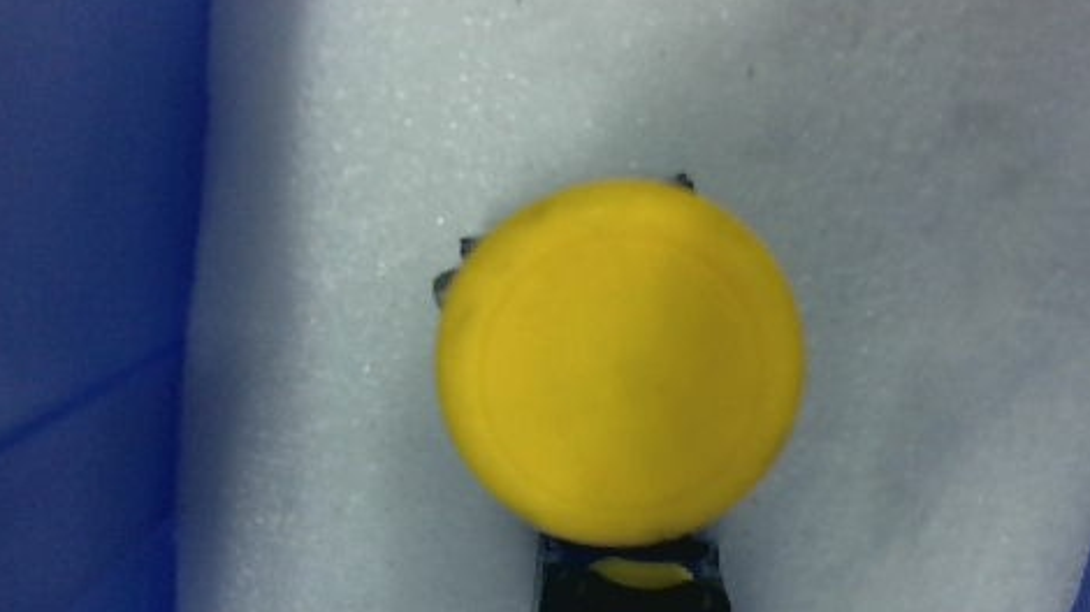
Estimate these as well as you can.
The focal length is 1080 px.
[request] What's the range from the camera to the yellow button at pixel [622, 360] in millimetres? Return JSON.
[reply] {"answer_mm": 108}
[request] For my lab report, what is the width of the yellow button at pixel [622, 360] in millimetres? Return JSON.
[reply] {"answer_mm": 37}
